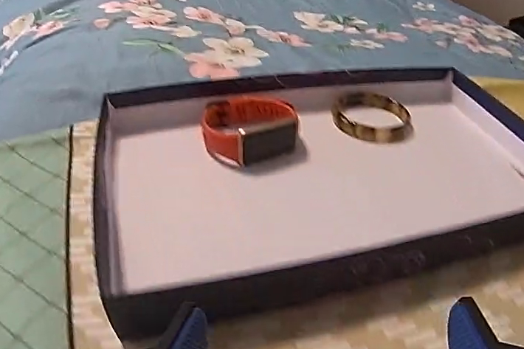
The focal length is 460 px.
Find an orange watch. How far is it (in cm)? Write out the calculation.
Pixel: (229, 136)
Endpoints: (204, 138), (298, 120)
Apparent size = sqrt((298 - 204)**2 + (138 - 120)**2) = 96 px
True size ~ 6.2 cm
Distance = focal length * true size / apparent size = 460 * 6.2 / 96 = 29.7 cm
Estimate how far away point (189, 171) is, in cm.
27.8
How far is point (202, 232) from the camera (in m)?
0.24
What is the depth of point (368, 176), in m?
0.29
